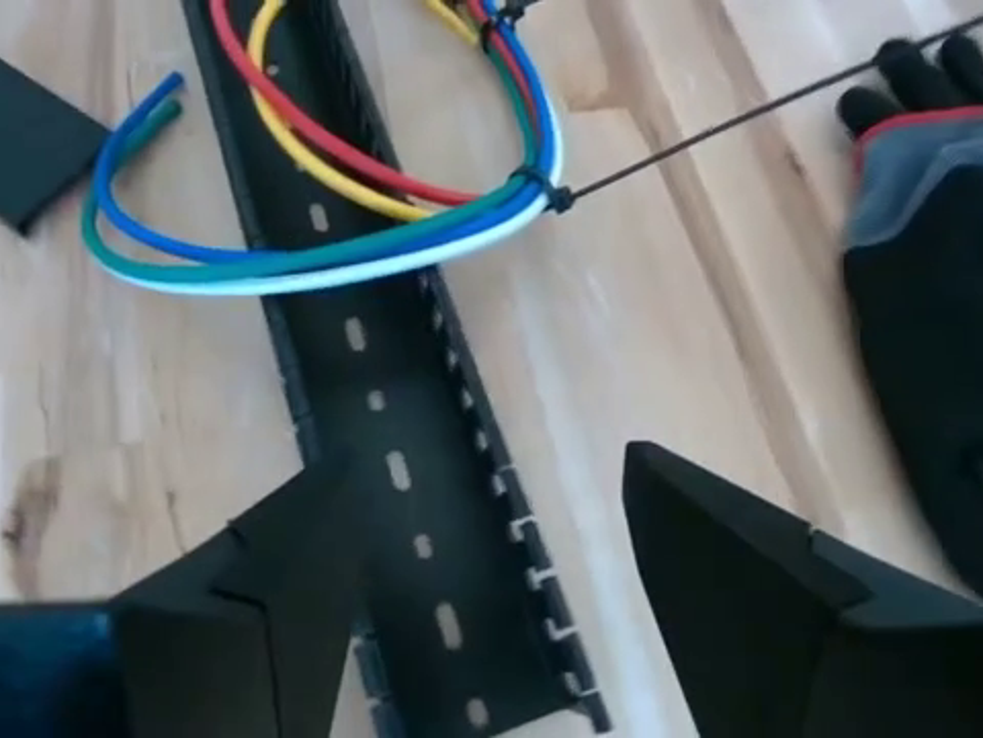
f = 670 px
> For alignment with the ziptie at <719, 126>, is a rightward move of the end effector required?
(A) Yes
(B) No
A
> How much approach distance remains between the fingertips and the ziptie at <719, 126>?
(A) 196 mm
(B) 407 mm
A
